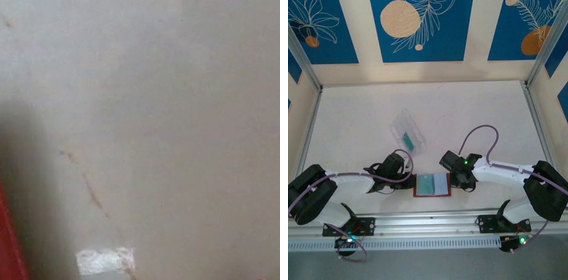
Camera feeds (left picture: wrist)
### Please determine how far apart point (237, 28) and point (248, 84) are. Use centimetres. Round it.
Around 1cm.

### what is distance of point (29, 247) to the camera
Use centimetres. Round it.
Around 10cm.

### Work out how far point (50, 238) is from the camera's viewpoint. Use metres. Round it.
Around 0.10m.

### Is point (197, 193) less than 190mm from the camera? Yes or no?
Yes.

